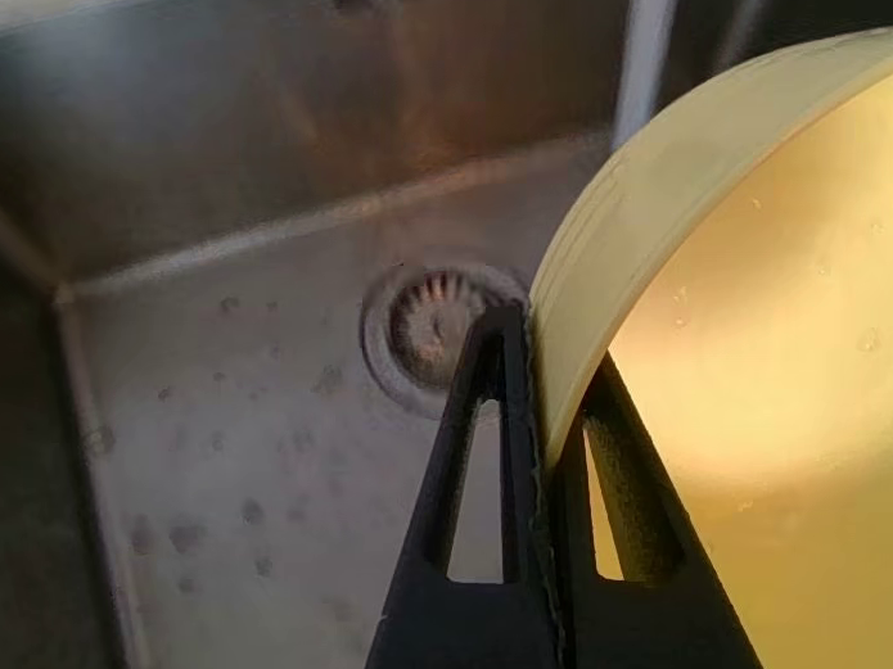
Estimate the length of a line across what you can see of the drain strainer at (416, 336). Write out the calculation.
Real span: about 9.8 cm
Endpoints: (381, 386), (471, 262)
Span in pixels = sqrt((471 - 381)^2 + (386 - 262)^2) = 153 px
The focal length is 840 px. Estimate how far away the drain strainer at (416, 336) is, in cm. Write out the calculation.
Depth = focal length * real span / span in pixels = 840 * 9.8 / 153 = 53.8 cm
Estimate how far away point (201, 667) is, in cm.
45.3
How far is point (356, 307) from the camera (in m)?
0.520
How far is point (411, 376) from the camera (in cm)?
50.9
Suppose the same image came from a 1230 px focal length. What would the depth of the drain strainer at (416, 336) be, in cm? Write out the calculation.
Depth = focal length * real span / span in pixels = 1230 * 9.8 / 153 = 78.8 cm
